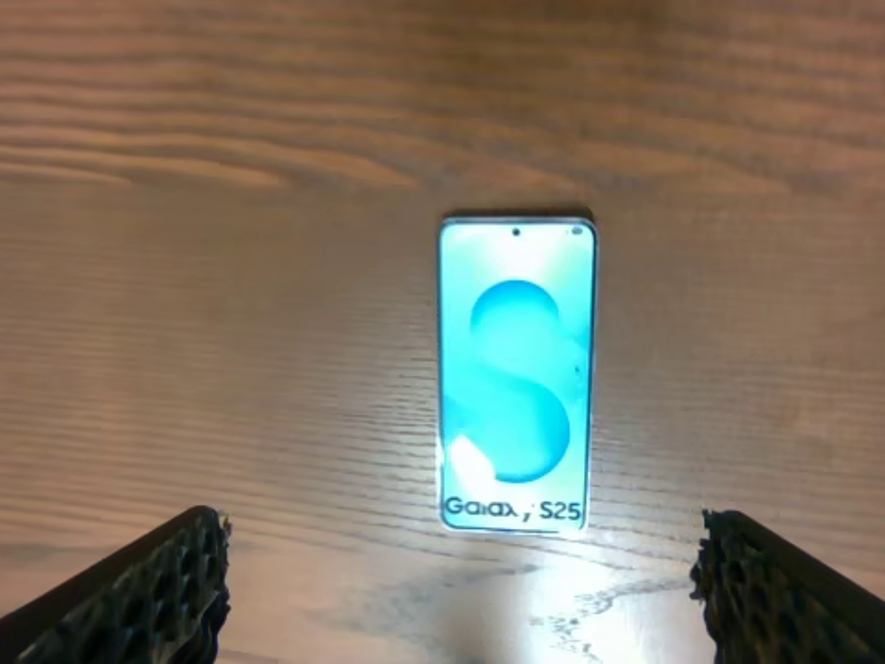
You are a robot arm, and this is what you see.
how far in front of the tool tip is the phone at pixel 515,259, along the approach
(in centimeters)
17.5 centimeters
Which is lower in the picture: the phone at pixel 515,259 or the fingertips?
the fingertips
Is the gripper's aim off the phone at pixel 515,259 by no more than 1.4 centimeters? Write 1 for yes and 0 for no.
0
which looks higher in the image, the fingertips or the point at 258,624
the fingertips
